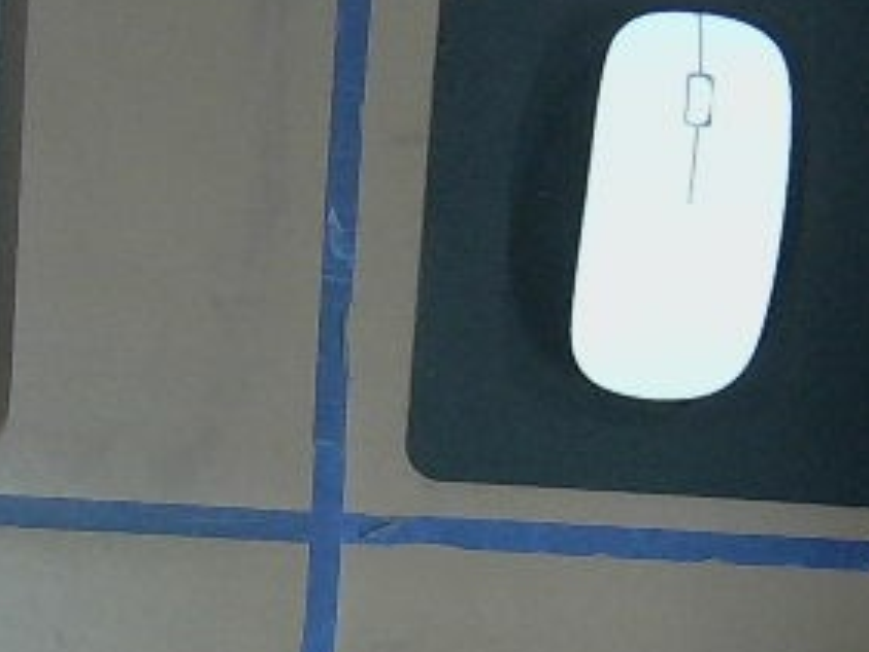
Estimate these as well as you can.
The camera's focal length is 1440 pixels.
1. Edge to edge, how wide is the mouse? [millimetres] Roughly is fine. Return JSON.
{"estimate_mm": 57}
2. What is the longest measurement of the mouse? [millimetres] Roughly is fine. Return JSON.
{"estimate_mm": 112}
